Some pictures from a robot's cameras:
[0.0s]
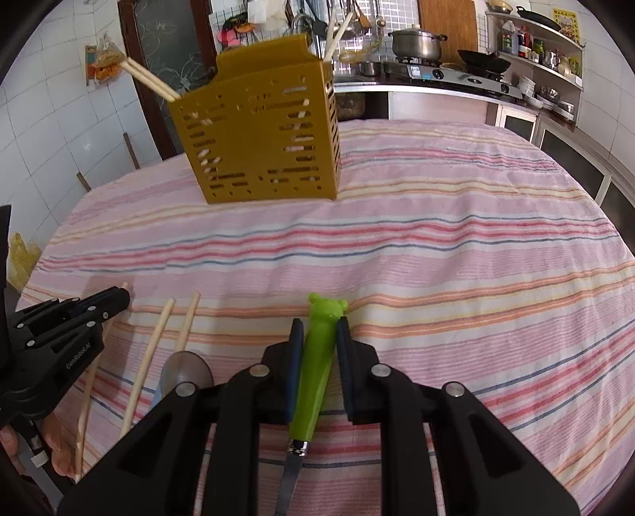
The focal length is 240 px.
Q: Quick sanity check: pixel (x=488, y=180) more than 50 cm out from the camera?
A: No.
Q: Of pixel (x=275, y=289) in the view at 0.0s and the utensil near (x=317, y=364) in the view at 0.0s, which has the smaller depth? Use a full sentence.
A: When pixel (x=275, y=289) in the view at 0.0s and the utensil near (x=317, y=364) in the view at 0.0s are compared by distance to the camera, the closer is the utensil near (x=317, y=364) in the view at 0.0s.
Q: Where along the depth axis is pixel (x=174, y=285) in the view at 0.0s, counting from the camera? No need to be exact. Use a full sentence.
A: Pixel (x=174, y=285) in the view at 0.0s has a depth from the camera of 18 cm.
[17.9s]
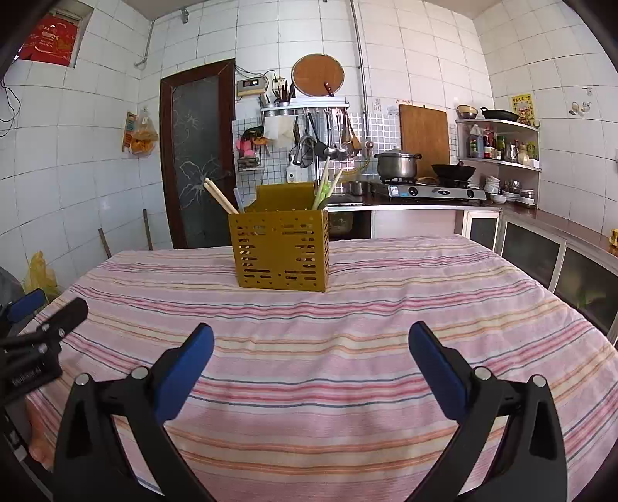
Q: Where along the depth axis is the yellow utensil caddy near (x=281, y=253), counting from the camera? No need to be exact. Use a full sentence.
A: The camera sees the yellow utensil caddy near (x=281, y=253) at a depth of 37 cm.
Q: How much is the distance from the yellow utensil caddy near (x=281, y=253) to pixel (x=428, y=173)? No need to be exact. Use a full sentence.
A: The 3D distance between the yellow utensil caddy near (x=281, y=253) and pixel (x=428, y=173) comes to 167 cm.
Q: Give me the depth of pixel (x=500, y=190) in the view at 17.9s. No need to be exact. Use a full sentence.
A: Along the camera's viewing axis, pixel (x=500, y=190) in the view at 17.9s is 152 cm out.
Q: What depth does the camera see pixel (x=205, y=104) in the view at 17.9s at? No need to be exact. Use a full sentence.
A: Pixel (x=205, y=104) in the view at 17.9s appears at a camera distance of 140 cm.
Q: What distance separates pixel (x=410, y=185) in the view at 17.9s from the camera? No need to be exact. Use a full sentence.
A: Measured from the camera, pixel (x=410, y=185) in the view at 17.9s is 118 cm away.
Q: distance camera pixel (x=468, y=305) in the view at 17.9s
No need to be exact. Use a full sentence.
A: Seen from the camera, pixel (x=468, y=305) in the view at 17.9s lies at a depth of 28 cm.
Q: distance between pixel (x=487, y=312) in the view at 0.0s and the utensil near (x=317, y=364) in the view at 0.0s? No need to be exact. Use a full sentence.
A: Pixel (x=487, y=312) in the view at 0.0s and the utensil near (x=317, y=364) in the view at 0.0s are 11 cm apart.
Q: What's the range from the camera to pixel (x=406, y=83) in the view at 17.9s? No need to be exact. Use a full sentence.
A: Pixel (x=406, y=83) in the view at 17.9s lies at roughly 138 cm from the camera.
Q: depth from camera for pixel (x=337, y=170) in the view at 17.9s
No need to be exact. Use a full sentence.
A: Along the camera's viewing axis, pixel (x=337, y=170) in the view at 17.9s is 156 cm out.
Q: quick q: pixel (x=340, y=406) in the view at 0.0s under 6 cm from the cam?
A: No.
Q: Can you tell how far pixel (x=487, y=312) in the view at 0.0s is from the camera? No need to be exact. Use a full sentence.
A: The distance from the camera to pixel (x=487, y=312) in the view at 0.0s comes out to 13 cm.
